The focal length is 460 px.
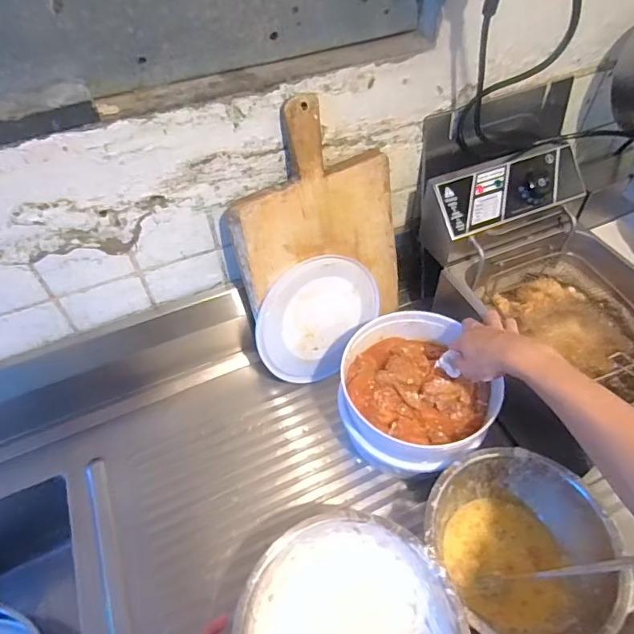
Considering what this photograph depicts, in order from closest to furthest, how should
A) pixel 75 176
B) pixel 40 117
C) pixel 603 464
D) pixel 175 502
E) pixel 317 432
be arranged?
1. pixel 603 464
2. pixel 40 117
3. pixel 75 176
4. pixel 175 502
5. pixel 317 432

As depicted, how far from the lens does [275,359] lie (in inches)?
27.57

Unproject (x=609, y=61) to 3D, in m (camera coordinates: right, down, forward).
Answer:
(0.463, -0.405, 0.731)

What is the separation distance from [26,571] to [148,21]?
0.816 metres

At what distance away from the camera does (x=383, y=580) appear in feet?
1.879

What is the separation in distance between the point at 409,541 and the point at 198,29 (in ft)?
1.996

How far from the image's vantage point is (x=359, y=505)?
65.8 centimetres

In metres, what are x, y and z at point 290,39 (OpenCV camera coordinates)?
(-0.032, -0.330, 0.550)

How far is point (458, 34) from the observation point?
0.592m

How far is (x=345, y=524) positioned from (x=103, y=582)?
325 millimetres

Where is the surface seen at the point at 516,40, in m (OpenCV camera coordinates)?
(0.274, -0.380, 0.635)

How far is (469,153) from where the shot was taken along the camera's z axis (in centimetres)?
72.9

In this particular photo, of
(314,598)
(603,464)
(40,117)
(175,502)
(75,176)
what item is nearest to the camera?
(603,464)

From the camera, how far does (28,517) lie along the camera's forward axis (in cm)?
72.4

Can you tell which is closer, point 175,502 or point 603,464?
point 603,464

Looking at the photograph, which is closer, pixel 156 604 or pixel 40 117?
pixel 40 117

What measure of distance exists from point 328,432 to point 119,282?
37.8 centimetres

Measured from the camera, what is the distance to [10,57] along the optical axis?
1.473 ft

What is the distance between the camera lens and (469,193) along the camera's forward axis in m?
0.684

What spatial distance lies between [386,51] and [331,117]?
10.1 centimetres

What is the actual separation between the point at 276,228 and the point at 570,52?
528 mm

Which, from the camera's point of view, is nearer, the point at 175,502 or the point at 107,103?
the point at 107,103

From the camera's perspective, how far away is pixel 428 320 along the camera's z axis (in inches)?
26.81
